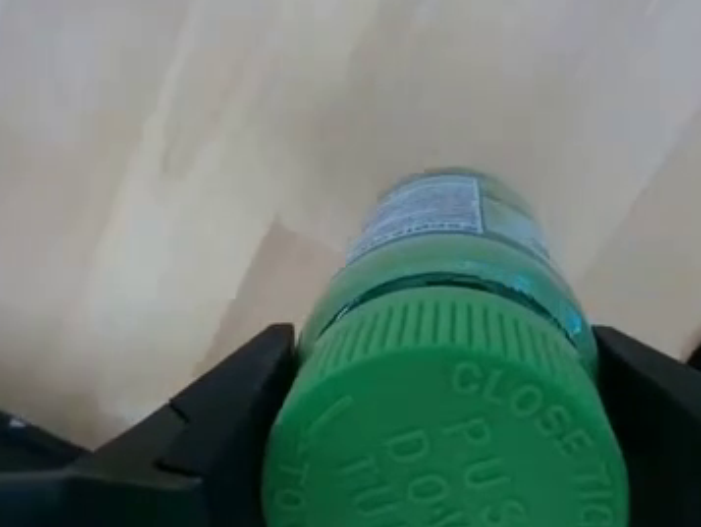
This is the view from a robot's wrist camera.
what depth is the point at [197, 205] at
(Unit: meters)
I'd say 0.195 m.

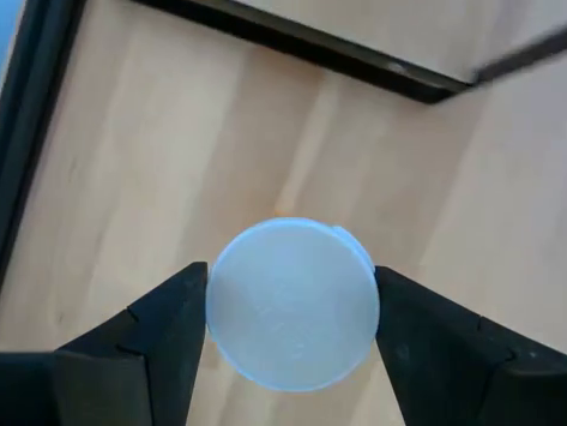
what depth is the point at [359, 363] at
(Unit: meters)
I'd say 0.098 m.

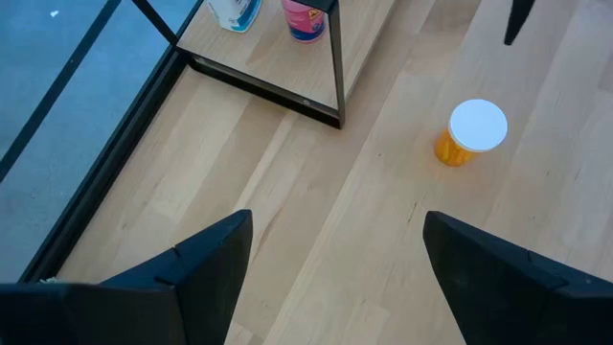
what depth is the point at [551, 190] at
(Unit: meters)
I'd say 0.298 m.

